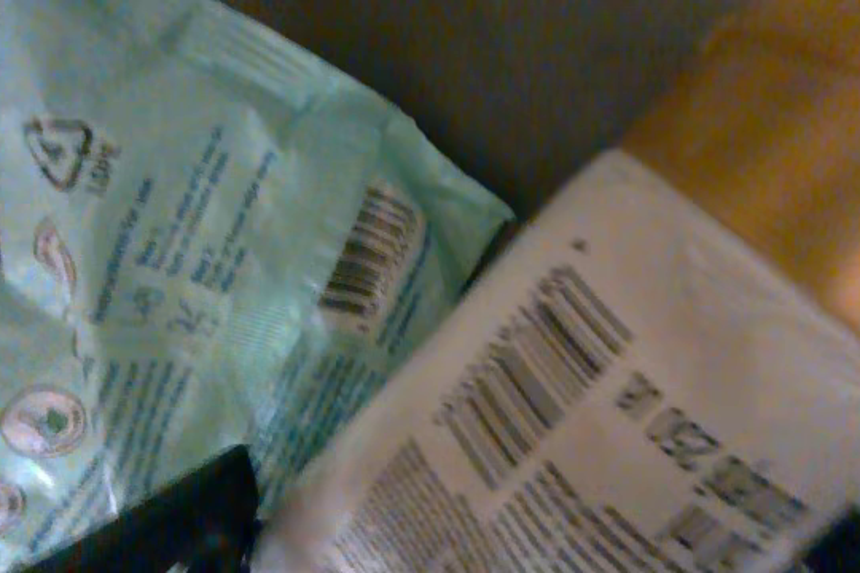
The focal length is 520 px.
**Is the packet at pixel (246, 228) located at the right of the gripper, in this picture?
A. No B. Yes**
A

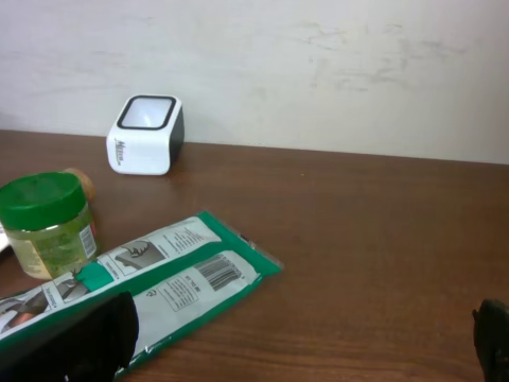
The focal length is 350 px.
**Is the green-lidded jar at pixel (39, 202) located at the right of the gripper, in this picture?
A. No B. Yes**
A

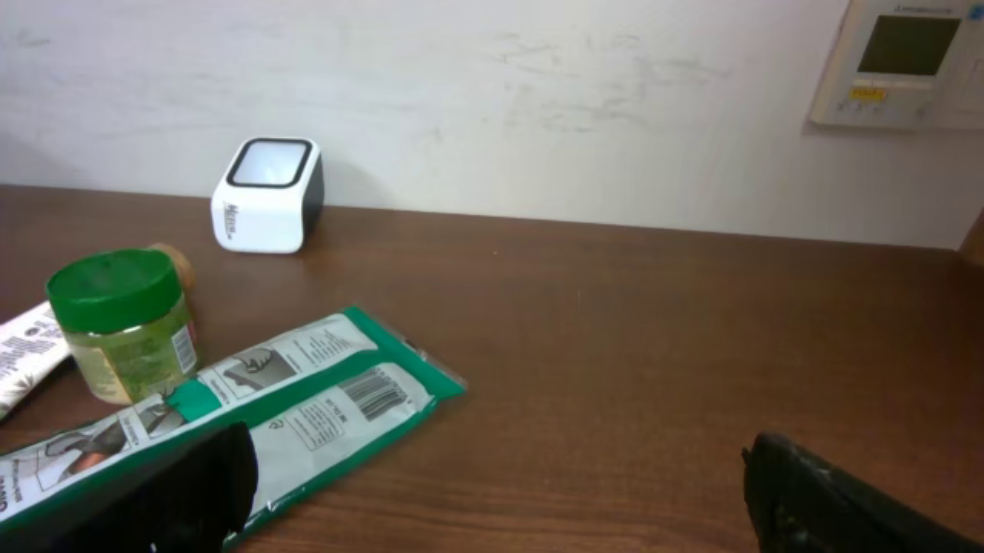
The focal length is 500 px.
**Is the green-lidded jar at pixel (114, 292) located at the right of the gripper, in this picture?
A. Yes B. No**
B

